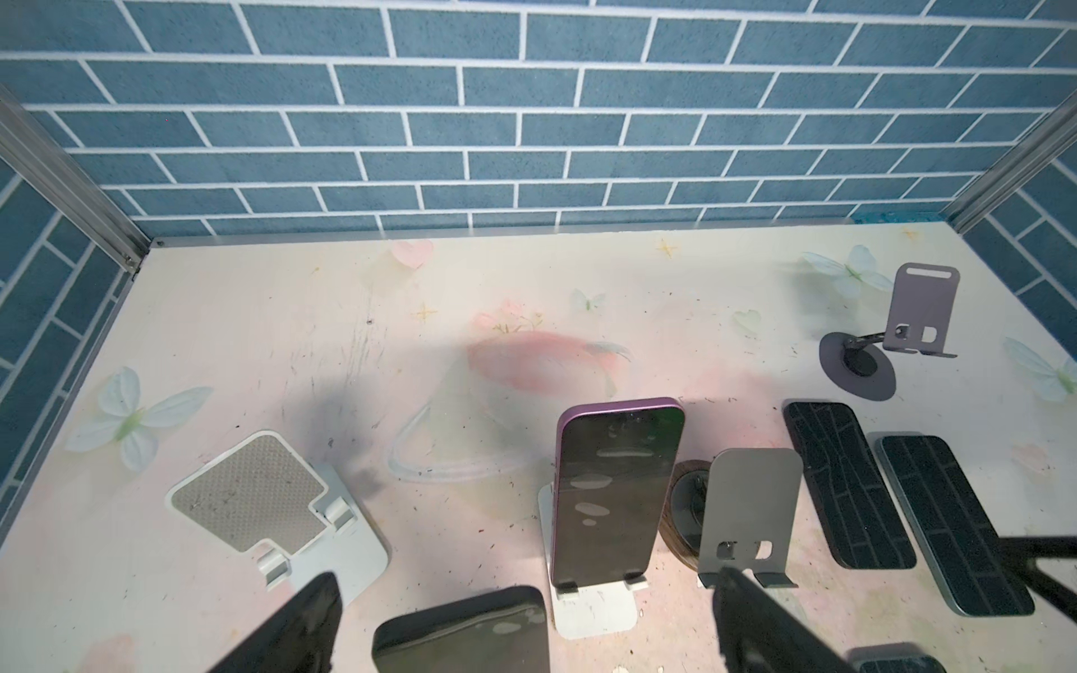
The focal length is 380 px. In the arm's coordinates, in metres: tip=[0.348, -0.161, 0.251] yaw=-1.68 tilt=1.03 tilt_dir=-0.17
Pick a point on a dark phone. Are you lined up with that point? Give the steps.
Dark phone: at (463, 633)
Where the gripper would land if lowered vertically: (512, 590)
Offset right in the image ≈ -0.019 m
Offset up in the image ≈ -0.013 m
Image right, in the arm's axes = (cos(yaw), sin(yaw)) = (cos(-1.68), sin(-1.68)) = (-0.109, -0.994)
Image up, in the arm's axes = (-sin(yaw), cos(yaw)) = (0.994, -0.109)
Move = offset right × image right + offset up × image up = -0.019 × (-0.109, -0.994) + (-0.013) × (0.994, -0.109) = (-0.011, 0.020) m
Goal = tip + move = (0.348, -0.161) + (-0.011, 0.020) = (0.337, -0.141) m
Distance to move = √((-0.011)² + 0.020²) = 0.023 m
Lined up (within 0.02 m)? 0.023 ≥ 0.02, so no
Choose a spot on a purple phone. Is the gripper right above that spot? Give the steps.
Purple phone: at (615, 494)
Where the gripper would land if lowered vertically: (512, 590)
Offset right in the image ≈ 0.064 m
Offset up in the image ≈ 0.048 m
Image right, in the arm's axes = (cos(yaw), sin(yaw)) = (cos(-1.68), sin(-1.68)) = (-0.109, -0.994)
Image up, in the arm's axes = (-sin(yaw), cos(yaw)) = (0.994, -0.109)
Move = offset right × image right + offset up × image up = 0.064 × (-0.109, -0.994) + 0.048 × (0.994, -0.109) = (0.041, -0.069) m
Goal = tip + move = (0.348, -0.161) + (0.041, -0.069) = (0.389, -0.230) m
Distance to move = √(0.041² + (-0.069)²) = 0.080 m
Lined up (within 0.02 m)? 0.080 ≥ 0.02, so no
